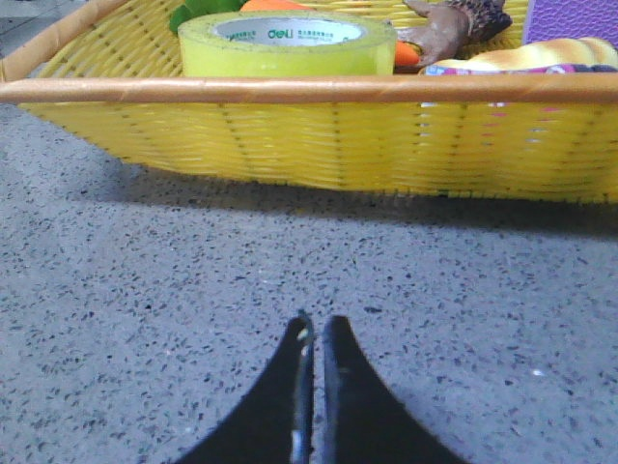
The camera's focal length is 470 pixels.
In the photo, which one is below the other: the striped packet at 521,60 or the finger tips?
The finger tips.

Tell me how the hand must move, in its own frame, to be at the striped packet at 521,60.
Right by 107 mm; up by 63 mm; forward by 155 mm.

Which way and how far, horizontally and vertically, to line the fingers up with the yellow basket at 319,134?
Right by 3 mm; up by 38 mm.

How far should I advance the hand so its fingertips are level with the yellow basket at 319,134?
Roughly 88 mm.

